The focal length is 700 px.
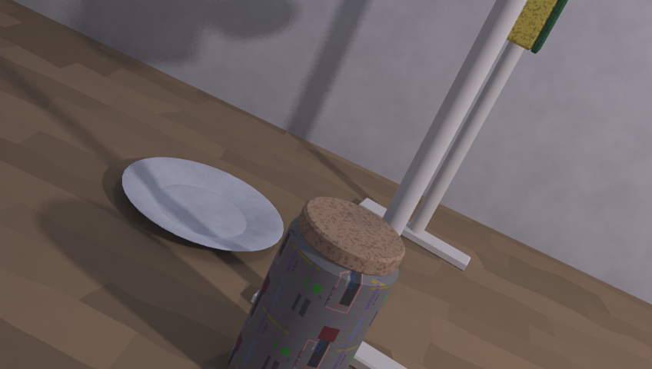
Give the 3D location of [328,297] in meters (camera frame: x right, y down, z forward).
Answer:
(0.002, 0.078, 0.480)

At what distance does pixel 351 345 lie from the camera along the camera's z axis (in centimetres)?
50.9

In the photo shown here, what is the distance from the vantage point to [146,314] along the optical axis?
22.33 inches

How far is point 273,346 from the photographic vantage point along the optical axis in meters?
0.504

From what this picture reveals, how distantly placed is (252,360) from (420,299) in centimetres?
31.2

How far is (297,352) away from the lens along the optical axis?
1.636ft

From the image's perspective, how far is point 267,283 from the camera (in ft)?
1.688

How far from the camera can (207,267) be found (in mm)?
664

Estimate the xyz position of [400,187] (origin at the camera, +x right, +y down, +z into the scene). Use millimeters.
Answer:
(61, 3, 574)

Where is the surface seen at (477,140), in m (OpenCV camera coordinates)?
(0.225, -0.066, 1.043)

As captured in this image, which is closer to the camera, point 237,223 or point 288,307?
point 288,307

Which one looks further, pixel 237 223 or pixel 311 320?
pixel 237 223

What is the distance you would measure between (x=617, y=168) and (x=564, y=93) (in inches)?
5.45

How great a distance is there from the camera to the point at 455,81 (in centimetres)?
53.8

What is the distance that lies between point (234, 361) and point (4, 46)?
609 mm

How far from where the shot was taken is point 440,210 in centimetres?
106.2

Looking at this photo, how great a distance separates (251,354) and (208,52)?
647 mm

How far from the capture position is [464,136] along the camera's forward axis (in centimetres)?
86.2

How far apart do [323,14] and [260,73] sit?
13.1cm

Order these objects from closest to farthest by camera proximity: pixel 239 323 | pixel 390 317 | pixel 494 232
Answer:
1. pixel 239 323
2. pixel 390 317
3. pixel 494 232

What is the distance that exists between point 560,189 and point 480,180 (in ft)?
0.387

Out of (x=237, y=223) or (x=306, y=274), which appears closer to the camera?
(x=306, y=274)

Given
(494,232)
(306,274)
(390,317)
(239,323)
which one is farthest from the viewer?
(494,232)
